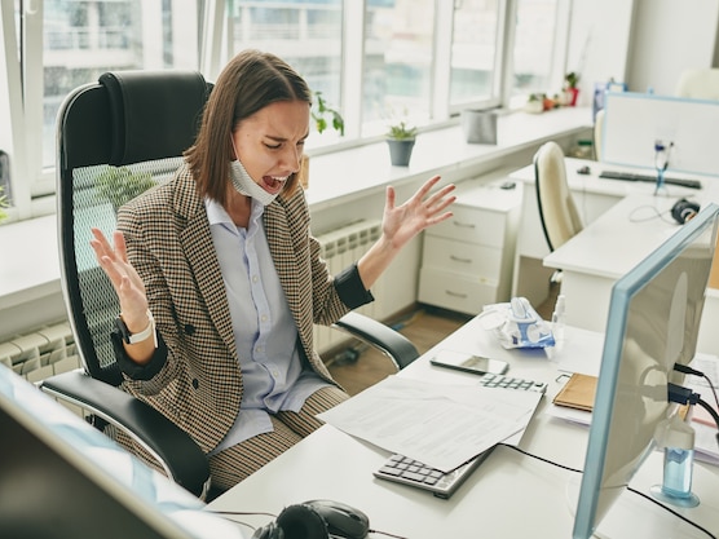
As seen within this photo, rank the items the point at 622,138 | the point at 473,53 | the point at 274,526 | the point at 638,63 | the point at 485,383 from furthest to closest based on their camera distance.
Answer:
the point at 638,63 → the point at 473,53 → the point at 622,138 → the point at 485,383 → the point at 274,526

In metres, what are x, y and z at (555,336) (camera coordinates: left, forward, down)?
(-0.47, 1.92, 0.16)

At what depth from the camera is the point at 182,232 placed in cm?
163

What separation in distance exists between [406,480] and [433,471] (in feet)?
0.17

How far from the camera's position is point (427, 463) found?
1.33 m

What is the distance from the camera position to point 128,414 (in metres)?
1.39

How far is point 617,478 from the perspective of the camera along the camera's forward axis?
1055mm

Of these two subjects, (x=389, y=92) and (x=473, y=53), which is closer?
(x=389, y=92)

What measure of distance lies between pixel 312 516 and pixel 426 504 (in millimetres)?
263

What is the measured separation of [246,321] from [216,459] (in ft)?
0.98

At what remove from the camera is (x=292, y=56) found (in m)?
3.79

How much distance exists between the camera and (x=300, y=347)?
1.84m

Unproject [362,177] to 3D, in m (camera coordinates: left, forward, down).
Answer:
(-0.01, 3.47, -0.40)

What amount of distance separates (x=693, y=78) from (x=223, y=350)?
529 centimetres

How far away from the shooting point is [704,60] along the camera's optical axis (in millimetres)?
6140

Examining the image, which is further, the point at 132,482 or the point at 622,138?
the point at 622,138

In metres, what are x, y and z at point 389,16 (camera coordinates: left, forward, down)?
(-0.16, 4.31, -1.36)

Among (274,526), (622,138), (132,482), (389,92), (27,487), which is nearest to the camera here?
(132,482)

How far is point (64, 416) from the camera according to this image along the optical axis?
0.58m

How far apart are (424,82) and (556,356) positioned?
338 centimetres

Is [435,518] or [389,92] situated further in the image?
[389,92]

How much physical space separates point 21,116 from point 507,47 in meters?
4.00

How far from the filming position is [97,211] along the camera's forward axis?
163 cm
